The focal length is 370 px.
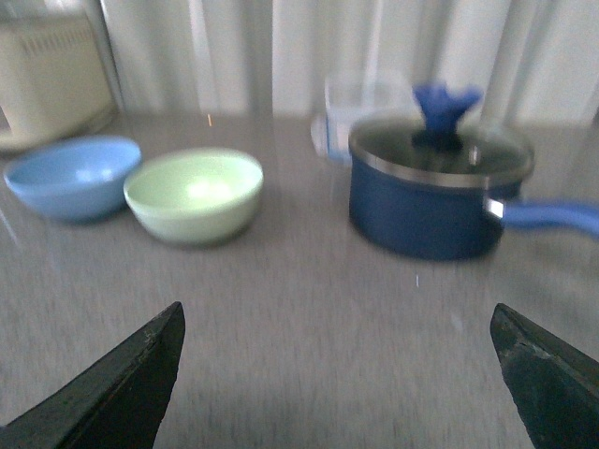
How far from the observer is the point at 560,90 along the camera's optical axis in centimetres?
66.8

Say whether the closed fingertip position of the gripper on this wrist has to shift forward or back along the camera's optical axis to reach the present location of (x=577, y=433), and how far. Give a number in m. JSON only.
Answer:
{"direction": "back", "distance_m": 0.027}

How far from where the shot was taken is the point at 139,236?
342 mm

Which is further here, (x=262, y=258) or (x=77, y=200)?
(x=77, y=200)

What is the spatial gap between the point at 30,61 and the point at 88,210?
324mm

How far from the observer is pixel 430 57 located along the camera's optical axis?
67.5cm

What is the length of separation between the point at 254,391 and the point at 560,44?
745 millimetres

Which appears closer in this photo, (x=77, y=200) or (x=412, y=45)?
(x=77, y=200)

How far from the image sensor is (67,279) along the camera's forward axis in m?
0.302

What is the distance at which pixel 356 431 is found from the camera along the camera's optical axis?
0.206 meters

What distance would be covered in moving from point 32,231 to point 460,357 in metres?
0.387

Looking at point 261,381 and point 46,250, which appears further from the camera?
point 46,250

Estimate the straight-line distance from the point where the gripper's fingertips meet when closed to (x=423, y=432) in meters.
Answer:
0.151

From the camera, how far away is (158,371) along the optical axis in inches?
3.33

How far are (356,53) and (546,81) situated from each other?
0.347 m

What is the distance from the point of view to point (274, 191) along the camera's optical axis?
0.397 m

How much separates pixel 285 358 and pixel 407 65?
599 millimetres

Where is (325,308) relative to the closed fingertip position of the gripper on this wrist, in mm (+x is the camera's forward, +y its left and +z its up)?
(171, -10, -35)

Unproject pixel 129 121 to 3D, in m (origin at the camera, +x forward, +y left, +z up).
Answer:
(0.663, 0.305, 0.193)

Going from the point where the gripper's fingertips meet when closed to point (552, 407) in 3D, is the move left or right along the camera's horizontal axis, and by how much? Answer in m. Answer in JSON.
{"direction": "right", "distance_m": 0.046}

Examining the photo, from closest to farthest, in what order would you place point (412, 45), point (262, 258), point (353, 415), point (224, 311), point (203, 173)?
point (353, 415), point (224, 311), point (262, 258), point (203, 173), point (412, 45)

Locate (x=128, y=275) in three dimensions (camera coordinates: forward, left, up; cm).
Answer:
(30.3, 14.0, -3.8)

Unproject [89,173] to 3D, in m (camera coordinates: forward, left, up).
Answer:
(0.442, 0.252, 0.066)

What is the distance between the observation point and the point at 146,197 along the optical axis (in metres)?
0.374

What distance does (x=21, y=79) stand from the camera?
51.6 centimetres

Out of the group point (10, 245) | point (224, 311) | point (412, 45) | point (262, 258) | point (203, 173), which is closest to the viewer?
point (224, 311)

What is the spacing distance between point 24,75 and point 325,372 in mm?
579
